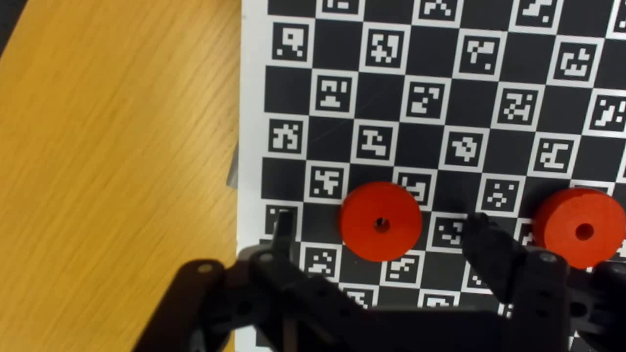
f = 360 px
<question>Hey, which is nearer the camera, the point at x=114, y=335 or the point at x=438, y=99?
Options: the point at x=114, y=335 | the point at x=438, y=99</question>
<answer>the point at x=438, y=99</answer>
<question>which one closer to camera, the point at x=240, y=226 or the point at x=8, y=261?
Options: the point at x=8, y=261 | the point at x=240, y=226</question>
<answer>the point at x=240, y=226</answer>
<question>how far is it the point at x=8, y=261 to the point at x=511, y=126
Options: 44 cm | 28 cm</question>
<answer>28 cm</answer>
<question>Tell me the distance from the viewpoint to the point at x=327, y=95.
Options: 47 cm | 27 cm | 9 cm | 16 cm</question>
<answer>16 cm</answer>
